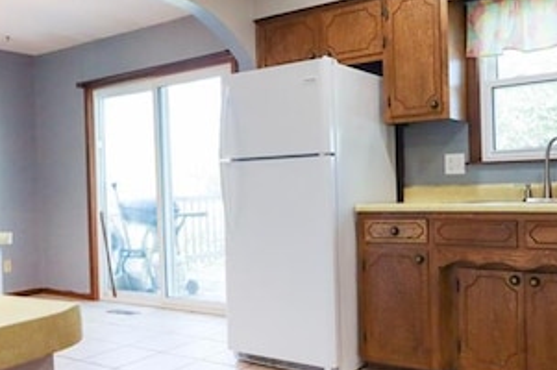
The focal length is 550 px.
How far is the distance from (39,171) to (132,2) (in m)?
2.49

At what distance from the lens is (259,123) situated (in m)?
3.03

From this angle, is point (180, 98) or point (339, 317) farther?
point (180, 98)

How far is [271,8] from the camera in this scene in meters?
3.60

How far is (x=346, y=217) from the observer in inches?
113

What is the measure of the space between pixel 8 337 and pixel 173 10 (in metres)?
4.27

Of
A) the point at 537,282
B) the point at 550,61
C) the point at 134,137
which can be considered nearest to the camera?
the point at 537,282

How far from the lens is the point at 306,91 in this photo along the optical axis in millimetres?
2834

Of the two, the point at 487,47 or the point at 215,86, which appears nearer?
the point at 487,47

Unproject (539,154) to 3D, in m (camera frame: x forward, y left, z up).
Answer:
(2.81, -1.42, 0.17)

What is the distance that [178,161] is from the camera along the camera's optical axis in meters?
5.02

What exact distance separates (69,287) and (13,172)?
1.27 meters

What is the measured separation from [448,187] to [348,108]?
2.59ft

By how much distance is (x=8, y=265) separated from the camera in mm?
5716

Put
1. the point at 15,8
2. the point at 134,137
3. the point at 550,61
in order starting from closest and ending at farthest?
the point at 550,61, the point at 15,8, the point at 134,137

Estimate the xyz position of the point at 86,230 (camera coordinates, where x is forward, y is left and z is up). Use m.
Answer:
(5.59, 1.81, -0.44)

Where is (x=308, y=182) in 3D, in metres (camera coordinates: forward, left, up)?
(2.84, -0.17, 0.01)

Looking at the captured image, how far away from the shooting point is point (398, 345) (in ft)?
9.10

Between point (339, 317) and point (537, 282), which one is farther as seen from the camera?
point (339, 317)

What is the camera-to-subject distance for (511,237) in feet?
7.85

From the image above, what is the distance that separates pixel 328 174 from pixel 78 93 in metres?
3.67

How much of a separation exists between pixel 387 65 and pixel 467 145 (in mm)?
649

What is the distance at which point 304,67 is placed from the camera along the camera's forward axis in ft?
9.33
